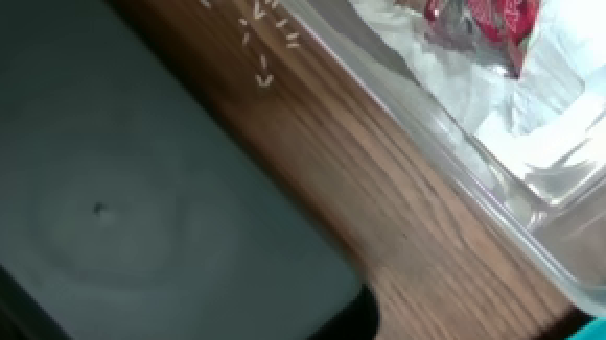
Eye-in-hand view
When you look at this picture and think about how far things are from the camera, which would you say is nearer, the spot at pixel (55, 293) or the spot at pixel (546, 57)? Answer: spot at pixel (546, 57)
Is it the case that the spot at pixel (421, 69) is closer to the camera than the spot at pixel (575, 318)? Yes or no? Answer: Yes
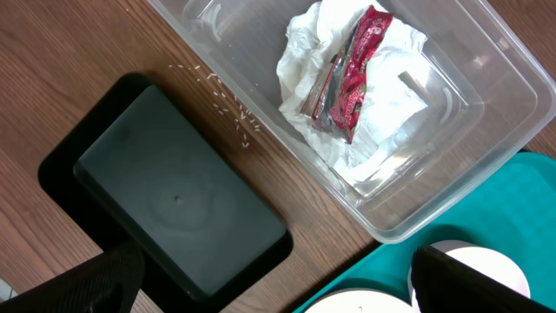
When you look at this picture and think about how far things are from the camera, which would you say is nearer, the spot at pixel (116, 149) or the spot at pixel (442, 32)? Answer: spot at pixel (442, 32)
